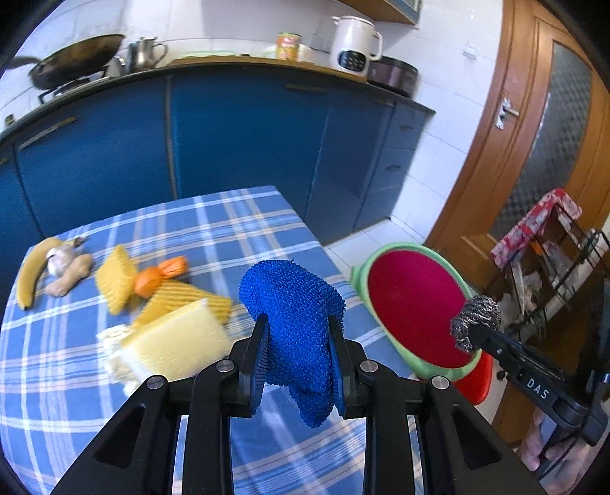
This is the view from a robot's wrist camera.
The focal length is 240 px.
- Seen from the camera, which is farther off, the blue knitted cloth at (291, 304) or the spot at pixel (371, 276)?
a. the spot at pixel (371, 276)
b. the blue knitted cloth at (291, 304)
- a. the spot at pixel (371, 276)
- The spot at pixel (317, 419) is how far from the camera?
a. 9 cm
b. 16 cm
- a. 9 cm
- How far away from the viewer does the checked bench at (229, 228) sit?
a. 67 cm
b. 16 cm
c. 138 cm
d. 33 cm
- d. 33 cm
- How far apart, point to point, are the checked bench at (229, 228) and the blue knitted cloth at (291, 304)?
a. 14 cm
b. 25 cm
- b. 25 cm
- If you measured straight from the spot at pixel (426, 153) to the spot at pixel (451, 184) with a ruler, what would you get?
a. 23 cm
b. 7 cm
c. 13 cm
- a. 23 cm
